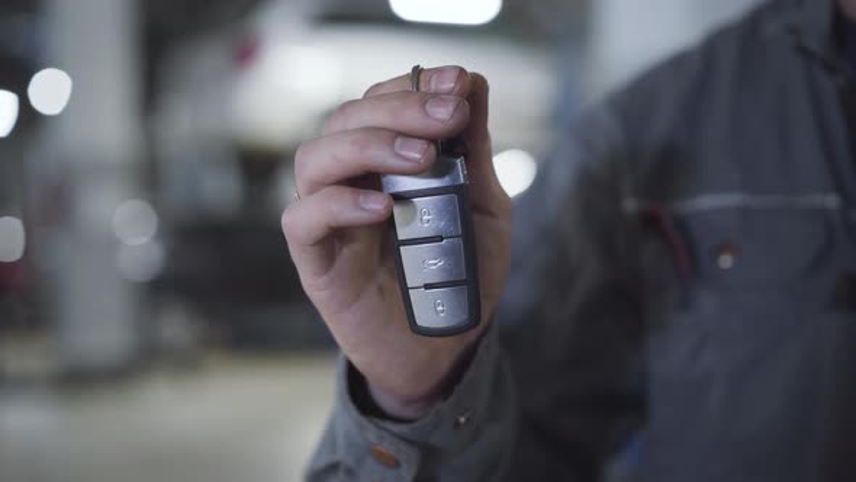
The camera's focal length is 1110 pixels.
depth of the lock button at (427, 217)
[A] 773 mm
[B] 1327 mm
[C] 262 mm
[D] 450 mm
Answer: [D] 450 mm
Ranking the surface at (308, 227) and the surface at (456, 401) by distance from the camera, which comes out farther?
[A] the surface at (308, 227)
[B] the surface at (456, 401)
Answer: [B] the surface at (456, 401)
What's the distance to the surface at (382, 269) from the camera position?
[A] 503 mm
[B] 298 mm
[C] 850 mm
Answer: [A] 503 mm
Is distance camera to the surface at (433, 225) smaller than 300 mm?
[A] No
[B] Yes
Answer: [A] No
